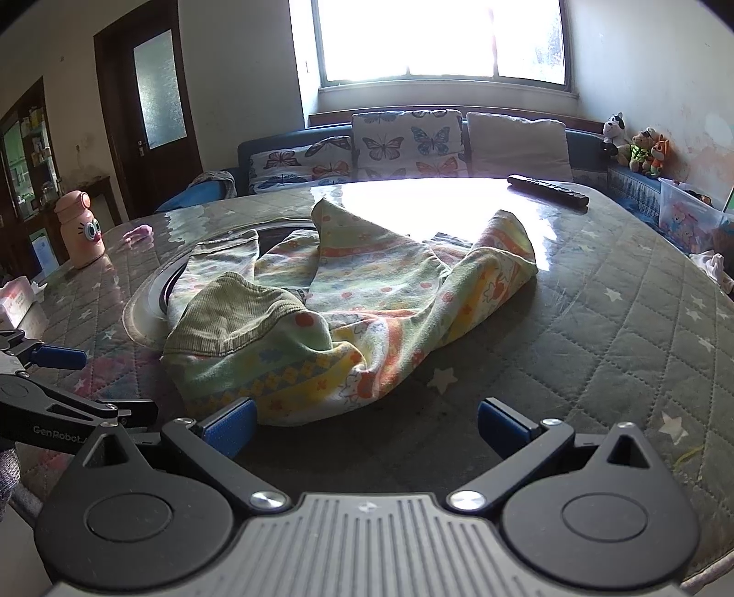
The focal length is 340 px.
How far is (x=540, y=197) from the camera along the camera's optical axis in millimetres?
521

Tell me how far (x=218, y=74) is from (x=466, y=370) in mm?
2411

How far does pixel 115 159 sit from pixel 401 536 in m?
3.14

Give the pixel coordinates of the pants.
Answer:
(349, 317)

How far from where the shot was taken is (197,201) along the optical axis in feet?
4.88

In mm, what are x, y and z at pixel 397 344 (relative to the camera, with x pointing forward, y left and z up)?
(200, -17, -16)

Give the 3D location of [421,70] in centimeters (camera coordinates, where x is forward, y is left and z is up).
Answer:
(219.6, -42.5, 197.7)

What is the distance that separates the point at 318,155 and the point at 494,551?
6.485ft

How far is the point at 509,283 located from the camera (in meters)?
0.26

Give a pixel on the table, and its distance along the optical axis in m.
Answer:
(620, 322), 0.238 m

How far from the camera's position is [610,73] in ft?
4.71

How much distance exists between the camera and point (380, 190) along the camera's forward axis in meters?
0.59

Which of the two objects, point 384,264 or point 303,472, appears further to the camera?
point 384,264

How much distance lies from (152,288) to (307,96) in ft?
6.98

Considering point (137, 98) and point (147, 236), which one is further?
point (137, 98)

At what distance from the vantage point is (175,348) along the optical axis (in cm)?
17.9

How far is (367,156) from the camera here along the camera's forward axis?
1728mm

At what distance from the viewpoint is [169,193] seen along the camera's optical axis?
2375 millimetres

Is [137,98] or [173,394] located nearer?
[173,394]
